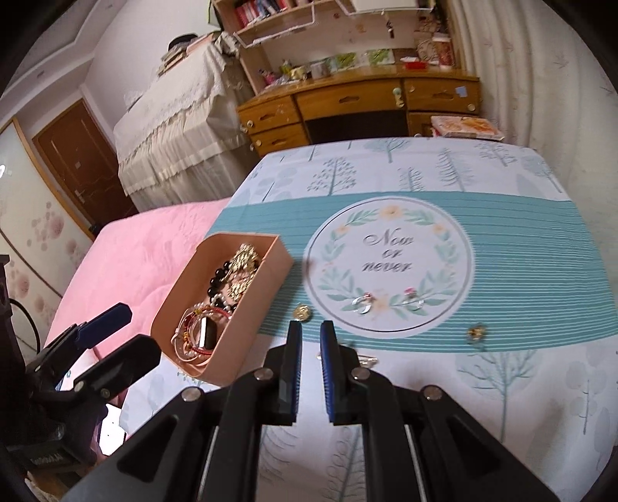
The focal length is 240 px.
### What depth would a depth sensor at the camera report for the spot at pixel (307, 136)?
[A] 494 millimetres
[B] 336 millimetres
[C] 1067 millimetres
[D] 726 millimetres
[C]

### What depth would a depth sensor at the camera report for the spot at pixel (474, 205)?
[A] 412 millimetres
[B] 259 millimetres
[B]

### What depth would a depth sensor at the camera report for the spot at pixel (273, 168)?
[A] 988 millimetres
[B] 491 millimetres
[B]

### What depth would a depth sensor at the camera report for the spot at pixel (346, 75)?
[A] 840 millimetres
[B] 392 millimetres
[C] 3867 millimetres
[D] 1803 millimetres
[A]

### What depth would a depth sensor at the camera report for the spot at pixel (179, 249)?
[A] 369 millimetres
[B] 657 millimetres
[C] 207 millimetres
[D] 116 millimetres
[B]

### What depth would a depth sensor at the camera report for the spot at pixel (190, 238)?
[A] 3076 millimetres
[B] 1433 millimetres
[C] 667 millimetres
[C]

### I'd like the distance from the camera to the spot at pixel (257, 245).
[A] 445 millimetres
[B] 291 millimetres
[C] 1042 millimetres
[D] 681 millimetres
[B]

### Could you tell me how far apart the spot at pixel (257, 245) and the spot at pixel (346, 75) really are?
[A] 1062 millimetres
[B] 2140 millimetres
[A]

